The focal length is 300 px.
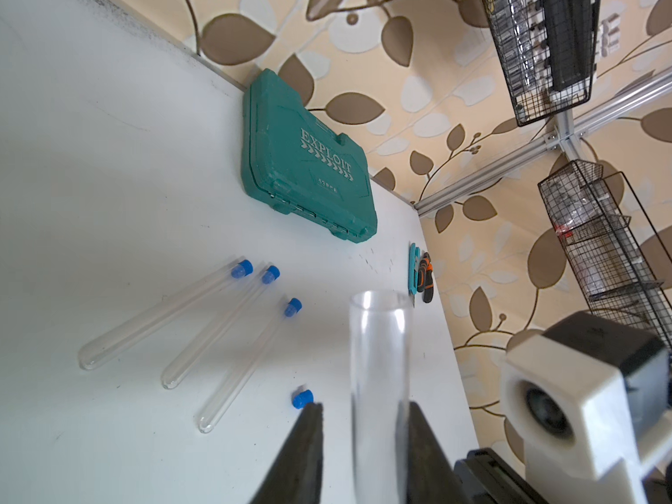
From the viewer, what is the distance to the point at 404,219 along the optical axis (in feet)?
2.531

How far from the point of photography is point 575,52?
12.47 inches

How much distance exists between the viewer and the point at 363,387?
77mm

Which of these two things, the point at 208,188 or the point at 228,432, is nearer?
the point at 228,432

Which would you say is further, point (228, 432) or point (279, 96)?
point (279, 96)

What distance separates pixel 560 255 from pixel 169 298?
78.9 centimetres

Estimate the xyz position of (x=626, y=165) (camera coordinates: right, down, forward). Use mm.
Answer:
(655, -183, 608)

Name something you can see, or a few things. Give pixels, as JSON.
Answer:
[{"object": "loose stopper", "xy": [302, 398]}, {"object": "bare test tube", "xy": [380, 353]}]

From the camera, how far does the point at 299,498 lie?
0.215 ft

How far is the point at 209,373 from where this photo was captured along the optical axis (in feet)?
0.945

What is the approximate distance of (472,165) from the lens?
77.9 centimetres

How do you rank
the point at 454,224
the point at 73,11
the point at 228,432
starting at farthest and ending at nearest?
the point at 454,224
the point at 73,11
the point at 228,432

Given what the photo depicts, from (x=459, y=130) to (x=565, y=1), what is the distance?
38.2cm

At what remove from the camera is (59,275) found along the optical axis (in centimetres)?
23.6

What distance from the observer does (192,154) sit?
357mm

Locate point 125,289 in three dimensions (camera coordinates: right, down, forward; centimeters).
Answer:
(-17.3, 2.9, 26.3)

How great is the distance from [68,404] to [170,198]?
0.590 ft

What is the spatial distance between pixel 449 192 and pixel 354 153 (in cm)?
42.8
